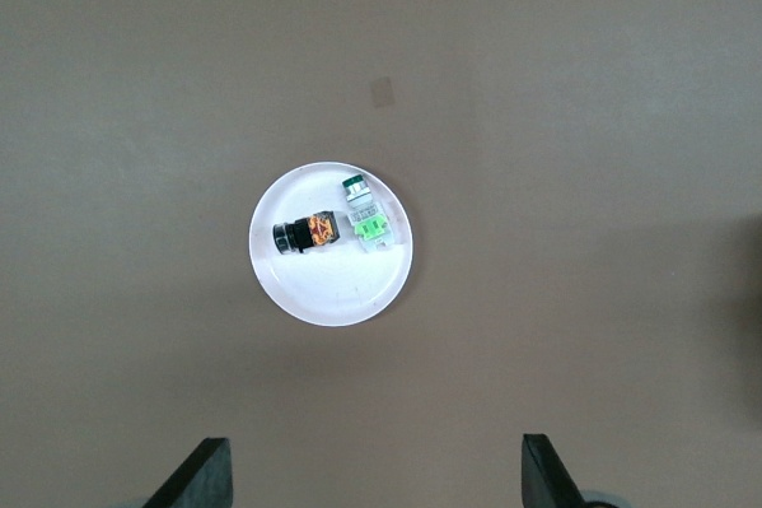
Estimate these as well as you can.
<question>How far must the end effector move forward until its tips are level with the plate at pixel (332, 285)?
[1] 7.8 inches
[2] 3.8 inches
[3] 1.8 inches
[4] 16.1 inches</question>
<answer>4</answer>
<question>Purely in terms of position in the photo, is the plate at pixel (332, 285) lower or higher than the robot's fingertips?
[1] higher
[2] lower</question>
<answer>1</answer>
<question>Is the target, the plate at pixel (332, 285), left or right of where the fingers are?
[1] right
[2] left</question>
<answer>2</answer>
